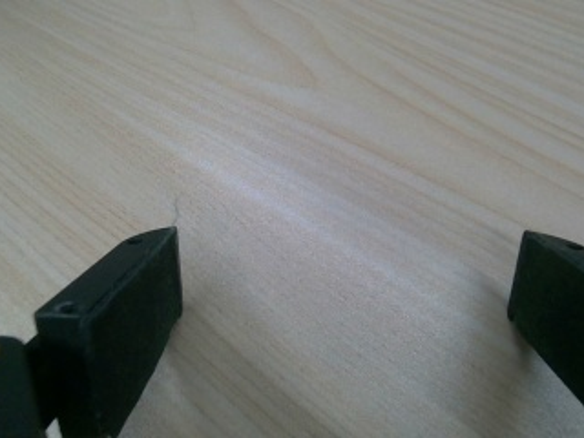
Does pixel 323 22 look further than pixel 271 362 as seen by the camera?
Yes

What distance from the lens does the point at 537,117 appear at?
12.9 cm

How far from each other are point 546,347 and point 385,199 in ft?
0.182

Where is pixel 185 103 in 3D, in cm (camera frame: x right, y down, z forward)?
(-3.6, -3.9, 13.6)

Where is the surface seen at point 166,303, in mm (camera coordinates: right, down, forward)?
(-26, 18, 83)

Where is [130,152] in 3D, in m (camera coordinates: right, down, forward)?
(-0.051, -0.021, 0.126)

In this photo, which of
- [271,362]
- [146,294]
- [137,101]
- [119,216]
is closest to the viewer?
[146,294]

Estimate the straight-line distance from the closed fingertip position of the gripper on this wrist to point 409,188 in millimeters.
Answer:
29

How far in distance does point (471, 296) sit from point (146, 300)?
0.079m

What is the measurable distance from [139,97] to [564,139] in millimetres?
142

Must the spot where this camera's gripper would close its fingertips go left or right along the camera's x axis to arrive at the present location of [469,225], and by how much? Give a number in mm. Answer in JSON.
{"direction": "right", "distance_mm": 38}

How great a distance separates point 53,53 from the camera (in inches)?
5.89

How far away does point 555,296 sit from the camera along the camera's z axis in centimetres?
7.3

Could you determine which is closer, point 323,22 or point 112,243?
point 112,243

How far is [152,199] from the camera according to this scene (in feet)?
0.387

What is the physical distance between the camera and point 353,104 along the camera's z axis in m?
0.134

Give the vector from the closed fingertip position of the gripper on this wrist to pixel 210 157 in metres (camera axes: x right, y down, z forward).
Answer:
(-0.038, -0.028, 0.013)

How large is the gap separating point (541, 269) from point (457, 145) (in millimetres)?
58

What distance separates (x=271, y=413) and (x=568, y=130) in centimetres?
12.5

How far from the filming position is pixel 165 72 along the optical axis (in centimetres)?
14.3

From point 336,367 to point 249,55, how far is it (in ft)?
0.368

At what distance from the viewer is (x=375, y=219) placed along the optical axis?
113mm

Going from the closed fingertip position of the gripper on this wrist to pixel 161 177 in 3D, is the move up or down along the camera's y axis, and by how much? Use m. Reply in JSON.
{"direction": "up", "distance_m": 0.021}

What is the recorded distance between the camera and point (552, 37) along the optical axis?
0.483 feet

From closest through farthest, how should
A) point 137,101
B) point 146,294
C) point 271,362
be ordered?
point 146,294 < point 271,362 < point 137,101

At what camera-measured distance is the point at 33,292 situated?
0.106 m

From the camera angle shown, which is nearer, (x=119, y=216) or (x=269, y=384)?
(x=269, y=384)
